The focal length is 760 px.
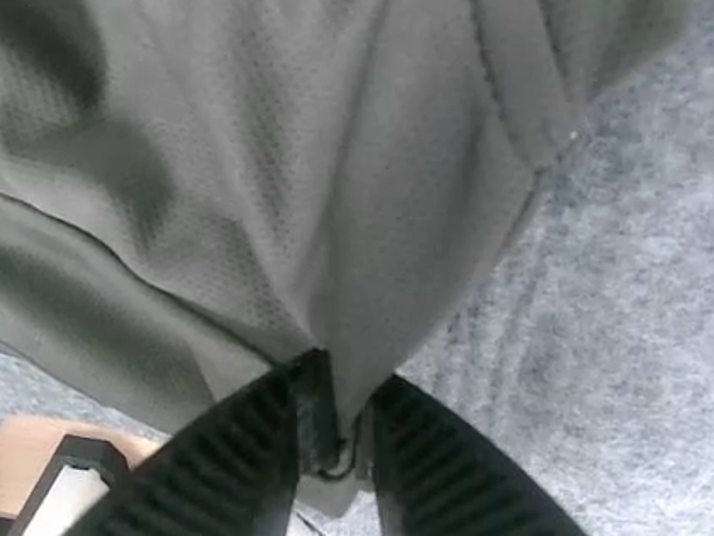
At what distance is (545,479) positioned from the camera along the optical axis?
18.2 cm

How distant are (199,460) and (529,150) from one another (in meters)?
0.066

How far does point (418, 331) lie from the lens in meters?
0.139

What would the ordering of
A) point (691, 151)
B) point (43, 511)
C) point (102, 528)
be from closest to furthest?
point (102, 528) < point (691, 151) < point (43, 511)

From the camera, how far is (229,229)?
0.457 feet

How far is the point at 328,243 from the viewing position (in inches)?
5.26

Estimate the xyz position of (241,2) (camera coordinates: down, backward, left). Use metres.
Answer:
(-0.039, -0.113, 0.017)

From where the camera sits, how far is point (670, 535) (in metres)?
0.185

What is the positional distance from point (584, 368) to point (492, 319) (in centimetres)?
2.2

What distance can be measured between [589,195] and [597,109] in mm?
17

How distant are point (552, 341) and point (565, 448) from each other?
3.3cm

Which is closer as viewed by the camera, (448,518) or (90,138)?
(448,518)

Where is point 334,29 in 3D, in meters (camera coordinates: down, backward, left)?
(-0.035, -0.112, 0.003)

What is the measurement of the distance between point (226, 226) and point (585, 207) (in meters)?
0.065

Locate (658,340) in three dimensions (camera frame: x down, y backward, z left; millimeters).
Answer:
(14, -150, -60)

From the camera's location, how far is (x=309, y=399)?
123 mm

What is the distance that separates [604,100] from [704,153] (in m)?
0.020

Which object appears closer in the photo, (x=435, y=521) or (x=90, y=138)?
(x=435, y=521)

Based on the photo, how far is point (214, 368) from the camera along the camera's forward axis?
0.519 feet

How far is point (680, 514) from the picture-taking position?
180 mm

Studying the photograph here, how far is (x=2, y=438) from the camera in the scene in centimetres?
22.0

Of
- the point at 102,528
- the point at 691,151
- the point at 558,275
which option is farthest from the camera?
the point at 558,275

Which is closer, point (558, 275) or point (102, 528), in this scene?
point (102, 528)
